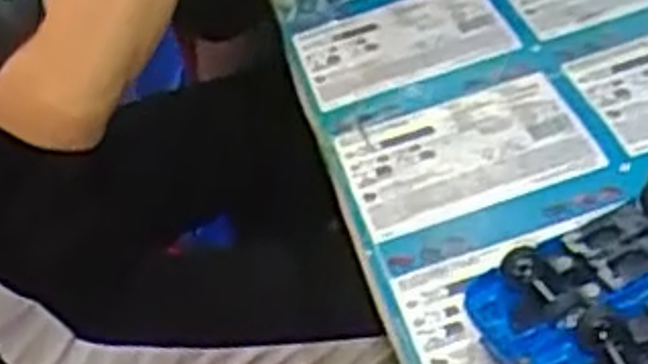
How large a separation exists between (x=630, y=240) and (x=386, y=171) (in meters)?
0.193

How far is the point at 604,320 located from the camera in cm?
49.1

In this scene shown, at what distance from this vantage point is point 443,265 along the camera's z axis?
0.608 metres

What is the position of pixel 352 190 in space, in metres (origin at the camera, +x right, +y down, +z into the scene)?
(0.017, 0.005, 0.687)

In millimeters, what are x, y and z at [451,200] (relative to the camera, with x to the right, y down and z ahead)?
(72, 10, 656)

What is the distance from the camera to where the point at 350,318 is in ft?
3.148

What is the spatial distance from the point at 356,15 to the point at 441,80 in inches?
5.83

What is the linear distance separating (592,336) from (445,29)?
1.291ft

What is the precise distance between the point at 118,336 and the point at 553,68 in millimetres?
419

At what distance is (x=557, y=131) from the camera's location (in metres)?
0.695

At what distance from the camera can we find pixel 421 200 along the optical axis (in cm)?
66.6

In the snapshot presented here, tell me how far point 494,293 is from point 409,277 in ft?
0.238

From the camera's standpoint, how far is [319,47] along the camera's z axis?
2.771 ft

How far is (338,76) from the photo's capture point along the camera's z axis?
2.657 feet

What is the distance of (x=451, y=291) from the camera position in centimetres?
58.7

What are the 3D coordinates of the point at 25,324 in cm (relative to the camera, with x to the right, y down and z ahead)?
(-23.1, 11.1, 92.7)

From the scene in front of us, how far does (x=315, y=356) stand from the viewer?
0.961 meters
